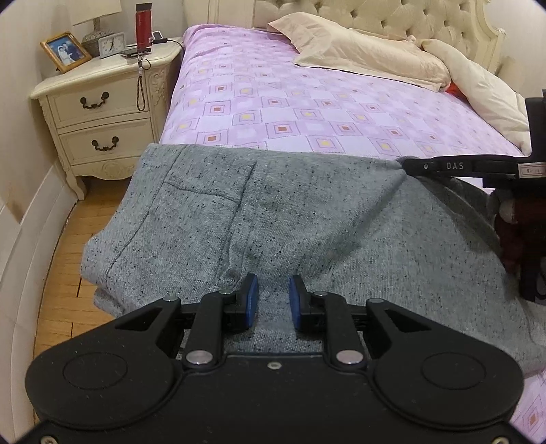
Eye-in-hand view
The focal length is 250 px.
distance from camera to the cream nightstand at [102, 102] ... 23.8 in
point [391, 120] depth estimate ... 14.4 in
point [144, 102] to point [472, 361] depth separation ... 23.8 in
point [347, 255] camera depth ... 6.4 in
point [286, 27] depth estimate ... 28.3 in
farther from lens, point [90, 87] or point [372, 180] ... point [90, 87]
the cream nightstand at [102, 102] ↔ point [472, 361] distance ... 36.5 in
